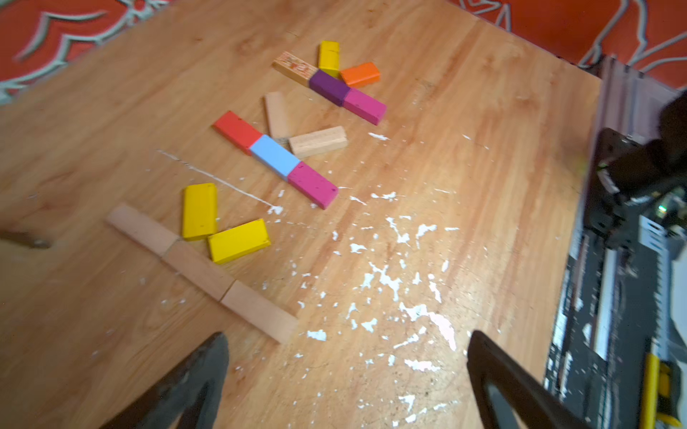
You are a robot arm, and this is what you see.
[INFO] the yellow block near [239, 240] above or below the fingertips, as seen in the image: Above.
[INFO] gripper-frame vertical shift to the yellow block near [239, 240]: 6.1 centimeters down.
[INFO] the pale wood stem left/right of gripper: Left.
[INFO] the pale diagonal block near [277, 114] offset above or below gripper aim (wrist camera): 4.5 centimeters up.
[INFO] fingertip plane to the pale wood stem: 13.3 centimeters.
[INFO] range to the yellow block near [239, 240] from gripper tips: 20.5 centimeters.
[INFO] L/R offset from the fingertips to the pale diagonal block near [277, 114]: 9.7 centimeters left.
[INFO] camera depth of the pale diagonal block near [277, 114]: 33.2 centimeters.
